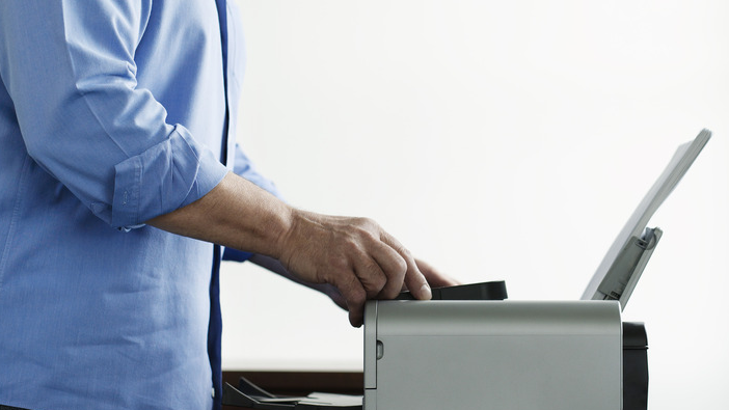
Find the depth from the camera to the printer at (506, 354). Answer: About 124 cm.
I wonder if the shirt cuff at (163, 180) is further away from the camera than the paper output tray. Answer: No.
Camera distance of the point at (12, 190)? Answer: About 123 cm.
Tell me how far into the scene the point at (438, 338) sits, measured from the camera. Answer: About 124 cm.
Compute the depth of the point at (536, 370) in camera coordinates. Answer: About 124 cm.
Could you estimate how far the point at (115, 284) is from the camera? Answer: About 126 cm.
